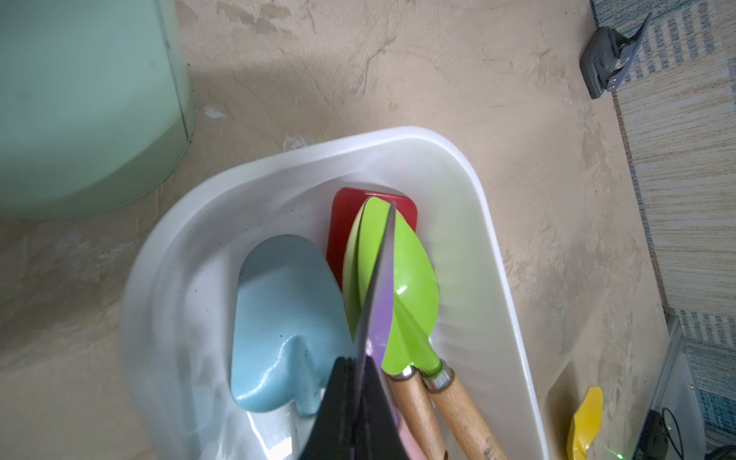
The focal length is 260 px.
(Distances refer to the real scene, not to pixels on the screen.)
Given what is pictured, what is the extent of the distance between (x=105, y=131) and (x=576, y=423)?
429 millimetres

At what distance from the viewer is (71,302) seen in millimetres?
107

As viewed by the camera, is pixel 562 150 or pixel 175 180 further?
pixel 562 150

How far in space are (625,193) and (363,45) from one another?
19.45 inches

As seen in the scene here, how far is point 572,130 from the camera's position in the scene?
34.1cm

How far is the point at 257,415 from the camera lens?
0.458ft

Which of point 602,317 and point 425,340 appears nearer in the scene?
point 425,340

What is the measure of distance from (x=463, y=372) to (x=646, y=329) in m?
0.481

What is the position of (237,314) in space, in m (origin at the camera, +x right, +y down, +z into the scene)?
(-0.060, 0.043, 0.130)

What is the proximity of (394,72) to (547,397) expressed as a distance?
350 millimetres

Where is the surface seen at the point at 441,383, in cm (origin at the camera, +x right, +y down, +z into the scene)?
(5.5, 9.5, 16.3)

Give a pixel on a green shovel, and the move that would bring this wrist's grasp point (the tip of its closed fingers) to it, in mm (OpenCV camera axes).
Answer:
(410, 286), offset (35, -12, 71)

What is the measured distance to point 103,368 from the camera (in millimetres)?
110

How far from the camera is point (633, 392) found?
395 mm

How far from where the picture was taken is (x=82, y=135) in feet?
0.216

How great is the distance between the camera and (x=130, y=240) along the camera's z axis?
4.69 inches

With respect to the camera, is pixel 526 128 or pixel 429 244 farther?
pixel 526 128

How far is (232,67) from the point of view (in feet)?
0.483

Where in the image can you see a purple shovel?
(380, 302)
